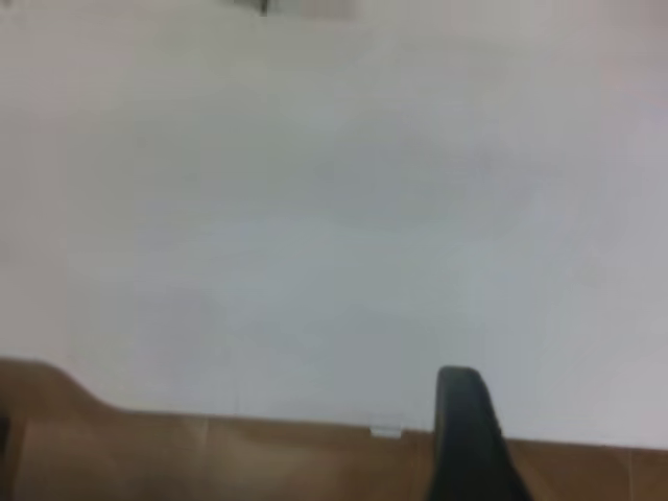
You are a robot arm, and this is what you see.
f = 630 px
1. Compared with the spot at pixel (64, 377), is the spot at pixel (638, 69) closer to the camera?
no
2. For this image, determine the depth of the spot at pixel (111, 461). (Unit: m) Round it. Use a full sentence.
The range from the camera to the spot at pixel (111, 461) is 0.37 m.
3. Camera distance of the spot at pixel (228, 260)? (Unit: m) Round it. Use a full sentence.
The picture puts the spot at pixel (228, 260) at a depth of 0.40 m.
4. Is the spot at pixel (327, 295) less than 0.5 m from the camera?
yes
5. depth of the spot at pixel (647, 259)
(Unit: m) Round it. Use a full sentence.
The camera's distance to the spot at pixel (647, 259) comes out to 0.42 m.
